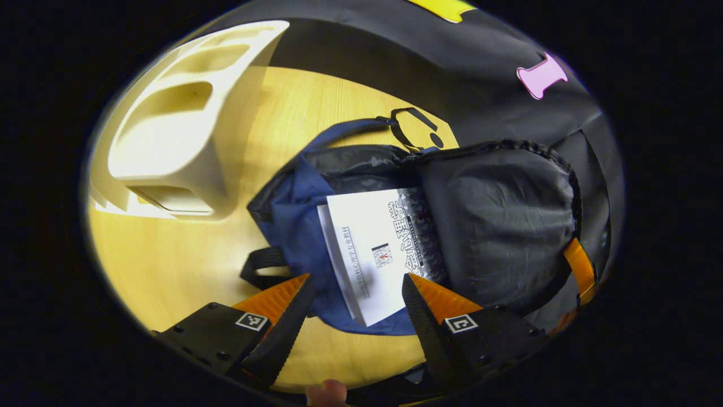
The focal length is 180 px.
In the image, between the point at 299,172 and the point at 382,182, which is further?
the point at 382,182

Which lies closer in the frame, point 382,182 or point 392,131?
point 382,182

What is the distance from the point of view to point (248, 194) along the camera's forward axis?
181mm

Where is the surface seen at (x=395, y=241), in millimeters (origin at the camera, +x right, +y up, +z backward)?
(40, -46, -202)

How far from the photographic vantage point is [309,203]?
0.179 m

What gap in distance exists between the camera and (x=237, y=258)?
15.5cm

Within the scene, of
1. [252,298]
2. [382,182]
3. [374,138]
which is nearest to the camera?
[252,298]

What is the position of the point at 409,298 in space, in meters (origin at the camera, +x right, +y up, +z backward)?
(0.038, -0.082, -0.120)

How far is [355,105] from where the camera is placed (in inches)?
12.71

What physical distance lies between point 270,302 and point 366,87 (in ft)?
1.644

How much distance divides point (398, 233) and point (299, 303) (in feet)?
0.465

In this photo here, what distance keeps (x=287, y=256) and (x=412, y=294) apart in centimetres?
11.7

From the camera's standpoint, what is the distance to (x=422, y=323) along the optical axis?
83 millimetres

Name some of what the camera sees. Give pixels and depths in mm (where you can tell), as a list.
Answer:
- blue schoolbag [291,211]: 166 mm
- white bookshelf [170,129]
- table [170,265]
- black carry strap [263,265]: 155 mm
- white book [376,249]: 186 mm

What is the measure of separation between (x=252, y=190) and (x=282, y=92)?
22.3 centimetres

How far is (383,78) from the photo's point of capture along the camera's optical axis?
1.088 feet

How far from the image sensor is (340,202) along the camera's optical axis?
17.7 centimetres

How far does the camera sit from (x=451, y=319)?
2.53 inches
